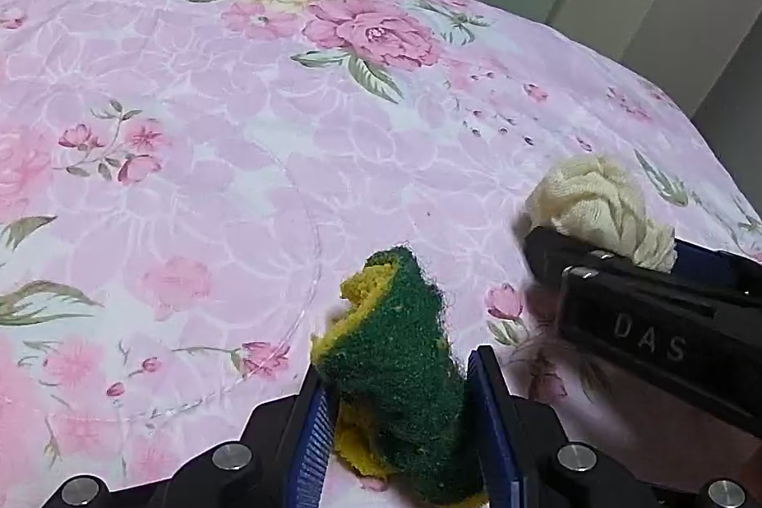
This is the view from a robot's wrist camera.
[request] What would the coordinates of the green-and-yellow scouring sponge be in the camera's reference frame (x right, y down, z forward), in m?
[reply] (0.002, 0.037, 0.099)
